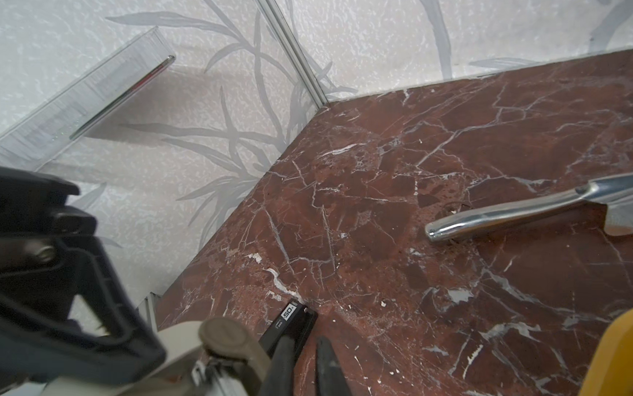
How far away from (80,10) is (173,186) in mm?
364

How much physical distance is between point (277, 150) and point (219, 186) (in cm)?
20.9

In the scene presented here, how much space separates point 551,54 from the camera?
42.1 centimetres

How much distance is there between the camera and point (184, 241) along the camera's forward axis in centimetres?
65.2

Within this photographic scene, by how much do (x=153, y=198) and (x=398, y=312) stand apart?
601 mm

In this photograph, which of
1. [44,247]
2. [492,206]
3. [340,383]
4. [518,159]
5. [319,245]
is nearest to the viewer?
[340,383]

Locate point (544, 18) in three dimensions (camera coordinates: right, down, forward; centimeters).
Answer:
(33.5, -24.8, 39.8)

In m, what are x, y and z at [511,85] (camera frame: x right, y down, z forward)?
(0.298, -0.160, 0.407)

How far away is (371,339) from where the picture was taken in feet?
0.891

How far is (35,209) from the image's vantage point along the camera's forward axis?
3.86 inches

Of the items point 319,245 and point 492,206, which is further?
point 319,245

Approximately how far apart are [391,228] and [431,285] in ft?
0.307

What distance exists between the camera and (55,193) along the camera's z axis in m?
0.106

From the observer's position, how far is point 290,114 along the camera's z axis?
787mm

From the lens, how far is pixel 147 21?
1.754 ft

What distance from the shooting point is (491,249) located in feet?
0.887

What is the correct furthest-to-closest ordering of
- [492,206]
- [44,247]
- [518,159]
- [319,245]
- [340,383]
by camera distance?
[319,245], [518,159], [492,206], [44,247], [340,383]

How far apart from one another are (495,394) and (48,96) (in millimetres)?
787

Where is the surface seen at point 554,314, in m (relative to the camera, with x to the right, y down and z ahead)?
(0.195, 0.090, 0.214)

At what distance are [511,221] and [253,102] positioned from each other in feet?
2.134

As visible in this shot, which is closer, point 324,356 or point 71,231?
point 324,356

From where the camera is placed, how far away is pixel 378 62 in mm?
617

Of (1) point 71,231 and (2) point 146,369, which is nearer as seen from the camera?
(2) point 146,369
